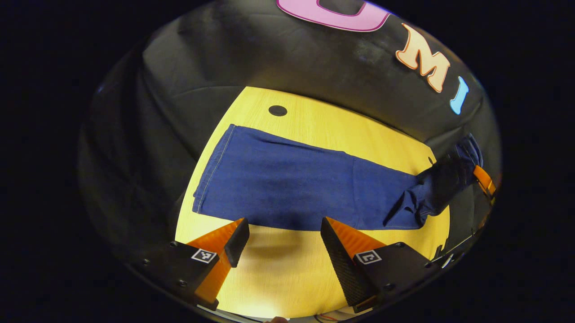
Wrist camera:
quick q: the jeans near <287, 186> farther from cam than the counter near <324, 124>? no
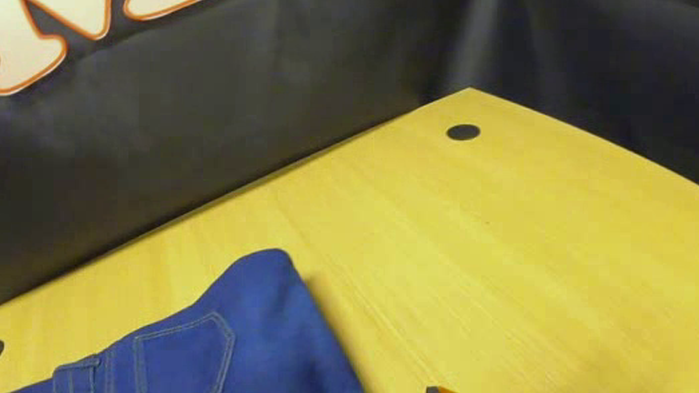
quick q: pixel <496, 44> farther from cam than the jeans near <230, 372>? yes
